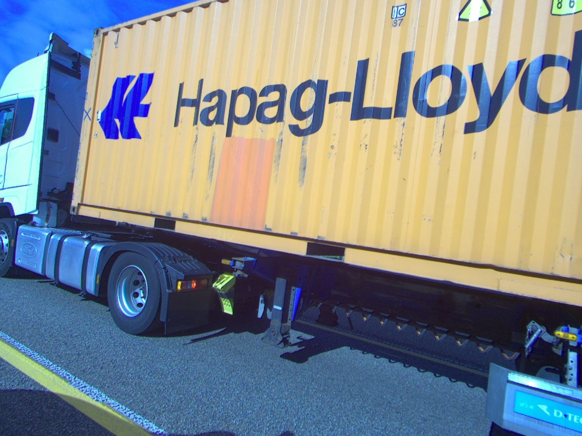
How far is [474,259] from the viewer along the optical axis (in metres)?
2.46

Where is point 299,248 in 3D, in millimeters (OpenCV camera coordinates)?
(81, 262, 3203)

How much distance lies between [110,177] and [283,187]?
2713 millimetres

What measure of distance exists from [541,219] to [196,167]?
10.2 ft

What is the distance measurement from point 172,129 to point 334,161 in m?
2.12

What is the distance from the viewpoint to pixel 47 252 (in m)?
5.24

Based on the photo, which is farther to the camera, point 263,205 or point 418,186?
point 263,205

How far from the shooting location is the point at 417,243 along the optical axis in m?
2.70

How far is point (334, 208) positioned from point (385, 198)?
16.9 inches

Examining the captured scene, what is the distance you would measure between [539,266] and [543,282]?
0.34ft

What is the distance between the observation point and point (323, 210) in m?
3.10

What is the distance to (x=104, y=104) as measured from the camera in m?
4.93

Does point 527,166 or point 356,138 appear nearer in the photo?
point 527,166

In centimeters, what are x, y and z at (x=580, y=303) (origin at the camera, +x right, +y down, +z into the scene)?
(176, 50, 216)

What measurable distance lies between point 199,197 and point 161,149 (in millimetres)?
874

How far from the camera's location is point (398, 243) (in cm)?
273

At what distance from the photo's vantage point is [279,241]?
3326 millimetres

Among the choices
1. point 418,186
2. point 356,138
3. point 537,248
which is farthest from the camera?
point 356,138

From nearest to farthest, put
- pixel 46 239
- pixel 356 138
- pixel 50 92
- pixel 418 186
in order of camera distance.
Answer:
pixel 418 186
pixel 356 138
pixel 46 239
pixel 50 92

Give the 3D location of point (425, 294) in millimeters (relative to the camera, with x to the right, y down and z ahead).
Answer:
(1343, 732, 3551)

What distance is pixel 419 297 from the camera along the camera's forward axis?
11.7 feet

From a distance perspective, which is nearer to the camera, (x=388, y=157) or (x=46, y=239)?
(x=388, y=157)

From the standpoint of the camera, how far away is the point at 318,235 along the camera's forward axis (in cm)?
311
